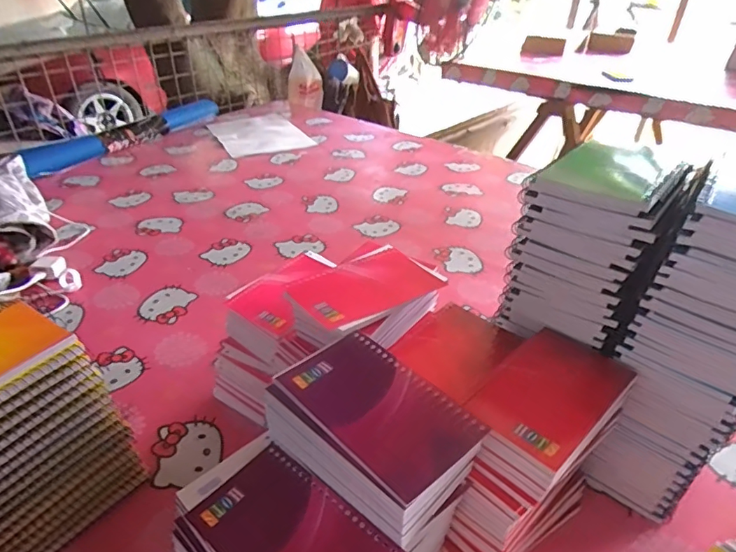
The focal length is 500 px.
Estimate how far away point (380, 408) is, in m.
0.339
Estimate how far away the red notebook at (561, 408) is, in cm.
38.3
